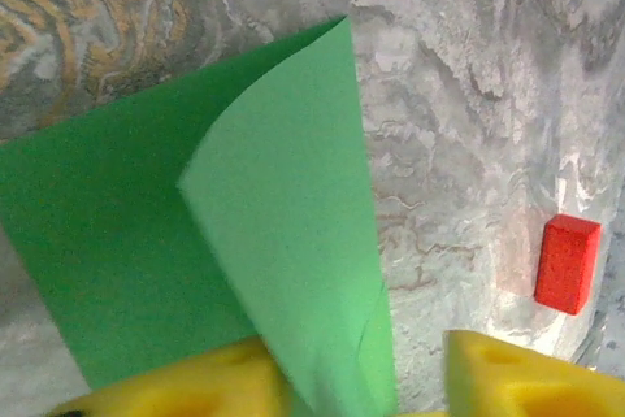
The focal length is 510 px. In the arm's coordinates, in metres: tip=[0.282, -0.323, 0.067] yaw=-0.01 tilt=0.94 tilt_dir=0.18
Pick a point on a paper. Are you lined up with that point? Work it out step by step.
Paper: pixel (135, 290)
Where the gripper would land if it went straight down: (192, 275)
Gap right in the image ≈ -0.019 m
Gap up in the image ≈ 0.009 m (as if seen from straight overhead; perspective puts the point's pixel below the landing spot)
Image right, in the arm's axes = (cos(yaw), sin(yaw)) = (cos(-0.01), sin(-0.01)) = (1.000, -0.010)
Image up, in the arm's axes = (-sin(yaw), cos(yaw)) = (0.010, 1.000)
Move = gap right × image right + gap up × image up = -0.019 × (1.000, -0.010) + 0.009 × (0.010, 1.000) = (-0.019, 0.009) m
Target = tip + move = (0.282, -0.323) + (-0.019, 0.009) = (0.263, -0.314) m
Distance to move = √((-0.019)² + 0.009²) = 0.021 m
Lined up (within 0.02 m)? 0.021 ≥ 0.02, so no
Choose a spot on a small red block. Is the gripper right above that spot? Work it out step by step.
Small red block: pixel (572, 238)
Where the gripper would land if it went straight down: (192, 275)
Gap right in the image ≈ 0.268 m
Gap up in the image ≈ -0.084 m (as if seen from straight overhead; perspective puts the point's pixel above the landing spot)
Image right, in the arm's axes = (cos(yaw), sin(yaw)) = (cos(-0.01), sin(-0.01)) = (1.000, -0.010)
Image up, in the arm's axes = (-sin(yaw), cos(yaw)) = (0.010, 1.000)
Move = gap right × image right + gap up × image up = 0.268 × (1.000, -0.010) + (-0.084) × (0.010, 1.000) = (0.267, -0.087) m
Target = tip + move = (0.282, -0.323) + (0.267, -0.087) = (0.549, -0.410) m
Distance to move = √(0.267² + (-0.087)²) = 0.281 m
Lined up (within 0.02 m)? 0.281 ≥ 0.02, so no
